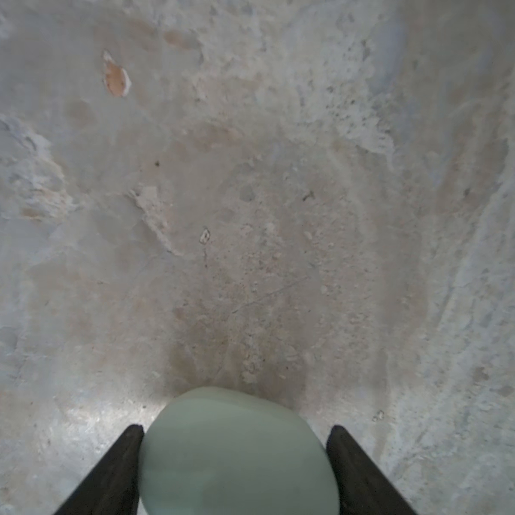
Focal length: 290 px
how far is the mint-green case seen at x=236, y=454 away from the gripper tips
About 1.9 centimetres from the mint-green case seen at x=236, y=454.
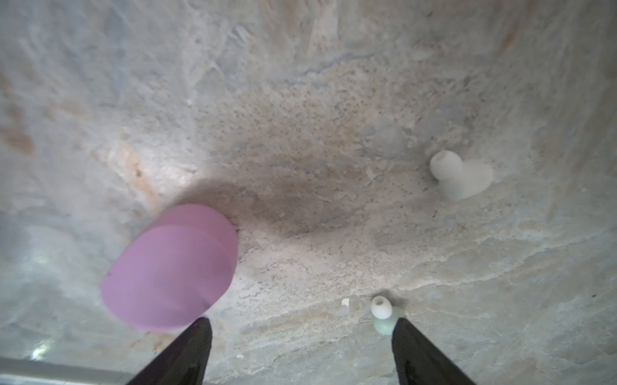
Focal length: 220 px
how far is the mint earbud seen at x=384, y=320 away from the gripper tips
About 6.8 centimetres from the mint earbud seen at x=384, y=320.
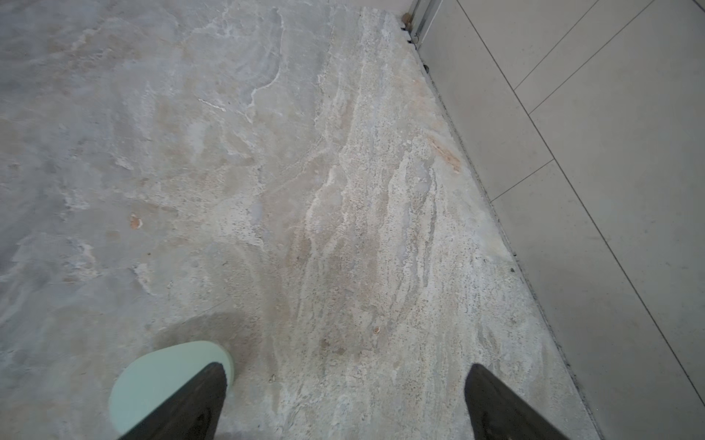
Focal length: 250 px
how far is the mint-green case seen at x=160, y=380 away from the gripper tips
About 12.7 centimetres from the mint-green case seen at x=160, y=380.
